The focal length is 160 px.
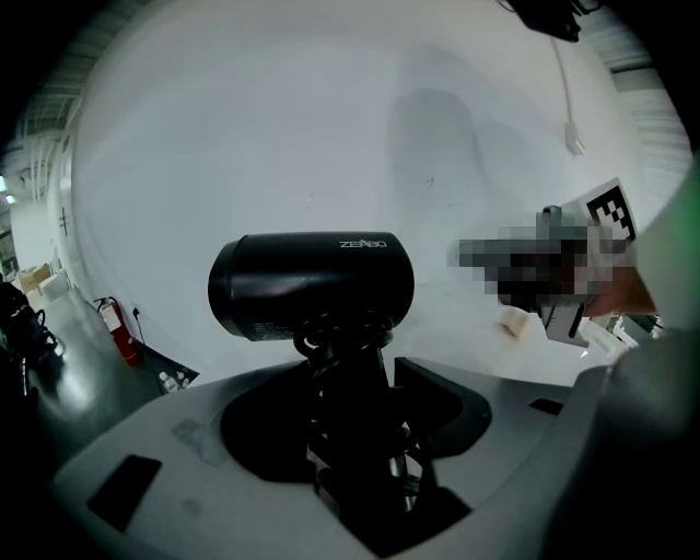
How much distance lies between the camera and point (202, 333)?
47.0 centimetres

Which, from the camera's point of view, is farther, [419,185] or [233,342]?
[233,342]

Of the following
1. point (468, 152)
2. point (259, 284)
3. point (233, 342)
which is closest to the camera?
point (259, 284)

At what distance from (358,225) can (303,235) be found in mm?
246

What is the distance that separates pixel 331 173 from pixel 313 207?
0.078 m

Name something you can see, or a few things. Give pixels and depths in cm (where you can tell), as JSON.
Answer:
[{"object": "plug", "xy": [574, 139]}, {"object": "small pale block", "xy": [517, 325]}, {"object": "white table", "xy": [275, 130]}, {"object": "red fire extinguisher", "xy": [118, 329]}, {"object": "black hair dryer", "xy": [312, 284], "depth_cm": 9.5}]

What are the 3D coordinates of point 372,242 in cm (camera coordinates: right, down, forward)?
(1.4, -2.5, 10.8)

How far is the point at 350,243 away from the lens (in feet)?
0.343

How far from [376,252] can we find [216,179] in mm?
443

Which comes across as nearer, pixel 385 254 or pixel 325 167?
pixel 385 254

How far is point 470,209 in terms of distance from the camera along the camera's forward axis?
11.93 inches

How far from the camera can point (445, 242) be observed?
0.335 meters

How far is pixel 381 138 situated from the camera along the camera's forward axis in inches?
10.34

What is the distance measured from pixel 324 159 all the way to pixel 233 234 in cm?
27.3

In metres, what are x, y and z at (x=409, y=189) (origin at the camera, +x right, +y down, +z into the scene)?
(0.117, -0.184, 0.301)

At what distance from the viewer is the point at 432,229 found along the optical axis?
32.7cm

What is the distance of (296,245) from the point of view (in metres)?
0.101

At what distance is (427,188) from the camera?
0.975 feet
